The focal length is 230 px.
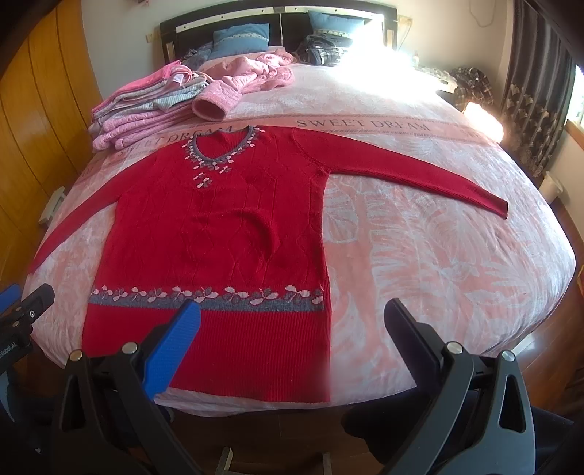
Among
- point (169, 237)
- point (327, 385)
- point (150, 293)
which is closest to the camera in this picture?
point (327, 385)

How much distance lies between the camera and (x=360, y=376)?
0.686 feet

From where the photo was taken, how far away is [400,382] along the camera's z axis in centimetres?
20.2

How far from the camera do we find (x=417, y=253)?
0.990 feet

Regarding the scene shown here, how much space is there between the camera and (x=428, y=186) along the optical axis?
377 millimetres

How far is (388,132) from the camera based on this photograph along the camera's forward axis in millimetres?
514

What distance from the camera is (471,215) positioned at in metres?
0.341

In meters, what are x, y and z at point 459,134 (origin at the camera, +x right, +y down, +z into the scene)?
(0.580, -0.367, 0.555)

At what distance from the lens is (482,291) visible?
9.74 inches

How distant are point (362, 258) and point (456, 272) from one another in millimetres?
158

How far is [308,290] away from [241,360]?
0.118 meters

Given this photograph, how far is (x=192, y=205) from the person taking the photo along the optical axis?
14.55 inches

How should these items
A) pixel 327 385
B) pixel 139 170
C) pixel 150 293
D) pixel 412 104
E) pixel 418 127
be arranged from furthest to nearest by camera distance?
pixel 412 104, pixel 418 127, pixel 139 170, pixel 150 293, pixel 327 385

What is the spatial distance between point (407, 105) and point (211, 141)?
717 millimetres

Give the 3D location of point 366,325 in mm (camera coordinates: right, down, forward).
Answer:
(88, 102, 244)

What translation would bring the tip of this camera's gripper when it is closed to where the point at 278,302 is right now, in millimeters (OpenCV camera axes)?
(-19, 40, 135)

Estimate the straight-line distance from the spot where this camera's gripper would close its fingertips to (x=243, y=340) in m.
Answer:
0.145

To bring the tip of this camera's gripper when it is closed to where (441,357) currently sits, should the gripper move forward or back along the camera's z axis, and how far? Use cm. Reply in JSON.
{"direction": "back", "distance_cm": 6.8}

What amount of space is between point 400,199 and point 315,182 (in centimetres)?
15.8

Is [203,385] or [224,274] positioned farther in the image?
[224,274]

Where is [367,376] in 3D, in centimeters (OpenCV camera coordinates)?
(8.3, 15.4, 20.9)

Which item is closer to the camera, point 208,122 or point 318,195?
point 318,195

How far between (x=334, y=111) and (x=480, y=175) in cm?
46.4

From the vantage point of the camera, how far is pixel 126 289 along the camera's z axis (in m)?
0.272

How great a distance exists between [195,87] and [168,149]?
0.260m

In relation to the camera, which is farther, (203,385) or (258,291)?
(258,291)

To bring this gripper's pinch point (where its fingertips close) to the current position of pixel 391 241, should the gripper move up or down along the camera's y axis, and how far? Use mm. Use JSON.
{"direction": "up", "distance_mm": 33}
